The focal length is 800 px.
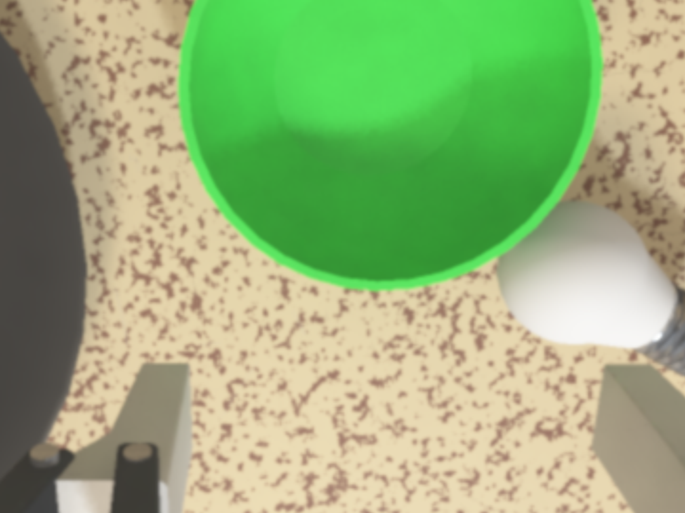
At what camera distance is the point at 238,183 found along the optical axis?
0.241 m

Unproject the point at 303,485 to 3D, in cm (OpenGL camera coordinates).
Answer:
(-1.5, -8.7, -30.7)

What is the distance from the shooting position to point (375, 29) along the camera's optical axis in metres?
0.252

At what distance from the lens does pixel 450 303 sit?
28.8 centimetres

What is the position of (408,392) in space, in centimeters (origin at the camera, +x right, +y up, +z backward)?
(2.4, -5.0, -29.8)

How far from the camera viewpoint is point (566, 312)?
0.804ft

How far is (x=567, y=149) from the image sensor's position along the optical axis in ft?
0.771

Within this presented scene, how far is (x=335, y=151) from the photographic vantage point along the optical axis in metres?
0.263

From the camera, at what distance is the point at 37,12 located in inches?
9.59

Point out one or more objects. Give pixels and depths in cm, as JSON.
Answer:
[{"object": "bulb", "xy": [609, 293], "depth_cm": 24.2}, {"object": "bowl", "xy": [391, 80], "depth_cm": 25.7}]

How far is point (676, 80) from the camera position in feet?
0.887
